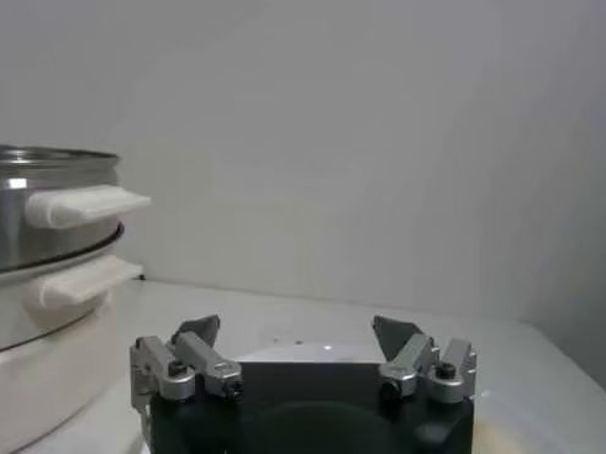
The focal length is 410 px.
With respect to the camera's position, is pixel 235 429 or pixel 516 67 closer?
pixel 235 429

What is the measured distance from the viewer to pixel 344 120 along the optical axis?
0.58 m

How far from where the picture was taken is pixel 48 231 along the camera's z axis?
27.1 centimetres

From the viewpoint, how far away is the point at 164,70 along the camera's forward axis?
60.6cm

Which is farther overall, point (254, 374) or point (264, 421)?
point (254, 374)

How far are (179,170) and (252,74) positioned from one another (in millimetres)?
186

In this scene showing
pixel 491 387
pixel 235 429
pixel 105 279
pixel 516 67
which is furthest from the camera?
pixel 516 67

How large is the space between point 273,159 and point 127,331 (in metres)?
0.31

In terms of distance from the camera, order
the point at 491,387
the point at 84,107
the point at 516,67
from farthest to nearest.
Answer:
the point at 84,107 → the point at 516,67 → the point at 491,387

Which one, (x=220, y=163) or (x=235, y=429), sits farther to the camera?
(x=220, y=163)

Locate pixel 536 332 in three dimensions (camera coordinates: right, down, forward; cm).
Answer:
(33.3, 15.1, 59.6)

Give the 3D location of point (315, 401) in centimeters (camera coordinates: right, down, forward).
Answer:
(0.4, 6.1, 14.1)

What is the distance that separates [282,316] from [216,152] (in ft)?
0.88

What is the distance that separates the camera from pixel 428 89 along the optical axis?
1.849 ft

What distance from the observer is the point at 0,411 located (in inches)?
10.39

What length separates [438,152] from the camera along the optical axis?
0.58 m

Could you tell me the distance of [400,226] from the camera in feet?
2.00

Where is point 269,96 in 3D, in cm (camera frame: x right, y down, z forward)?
(-5.0, -19.1, 59.3)

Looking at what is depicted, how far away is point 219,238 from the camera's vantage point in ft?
2.12

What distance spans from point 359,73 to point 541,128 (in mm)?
254

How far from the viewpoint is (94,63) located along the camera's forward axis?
615 millimetres

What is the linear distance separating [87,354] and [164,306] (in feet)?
0.81

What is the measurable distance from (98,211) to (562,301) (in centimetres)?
63.3
